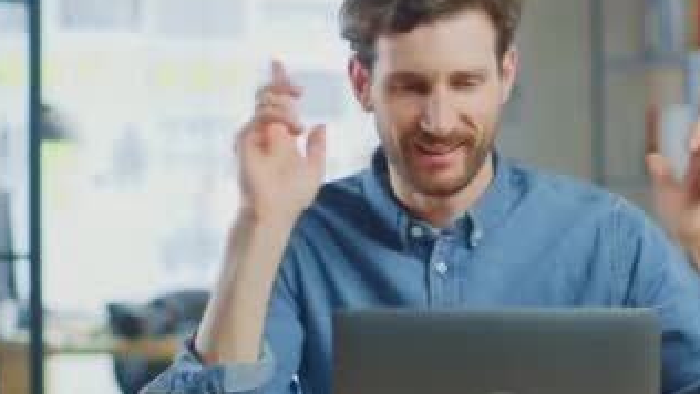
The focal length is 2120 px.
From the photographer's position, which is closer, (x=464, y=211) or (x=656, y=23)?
(x=464, y=211)

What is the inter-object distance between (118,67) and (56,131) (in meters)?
0.73

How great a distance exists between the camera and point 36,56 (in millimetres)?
4028

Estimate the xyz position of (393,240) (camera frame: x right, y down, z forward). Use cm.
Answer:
(5, 5, 266)

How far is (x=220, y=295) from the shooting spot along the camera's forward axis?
241 centimetres

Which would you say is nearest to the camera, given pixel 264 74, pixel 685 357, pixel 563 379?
pixel 563 379

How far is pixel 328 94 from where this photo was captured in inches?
327

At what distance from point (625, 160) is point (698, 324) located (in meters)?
6.11

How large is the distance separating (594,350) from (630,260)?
60 cm

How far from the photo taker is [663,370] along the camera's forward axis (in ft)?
8.42

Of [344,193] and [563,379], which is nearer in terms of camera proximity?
[563,379]

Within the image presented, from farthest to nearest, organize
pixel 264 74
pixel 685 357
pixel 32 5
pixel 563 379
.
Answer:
pixel 264 74
pixel 32 5
pixel 685 357
pixel 563 379

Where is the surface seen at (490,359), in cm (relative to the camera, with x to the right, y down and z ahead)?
(14, 16, 209)

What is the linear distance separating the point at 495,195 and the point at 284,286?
0.29 meters

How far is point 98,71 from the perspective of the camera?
7.98m

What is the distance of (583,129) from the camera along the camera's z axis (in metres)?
8.64

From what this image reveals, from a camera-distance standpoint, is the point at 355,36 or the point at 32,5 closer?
the point at 355,36

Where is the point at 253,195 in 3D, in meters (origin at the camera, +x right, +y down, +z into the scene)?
(-0.11, 0.00, 2.39)

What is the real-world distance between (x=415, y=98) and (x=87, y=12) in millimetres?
5505

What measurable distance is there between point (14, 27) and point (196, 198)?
92 cm

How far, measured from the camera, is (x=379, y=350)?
6.90 feet

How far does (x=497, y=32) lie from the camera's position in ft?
8.76

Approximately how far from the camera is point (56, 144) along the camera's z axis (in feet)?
25.3
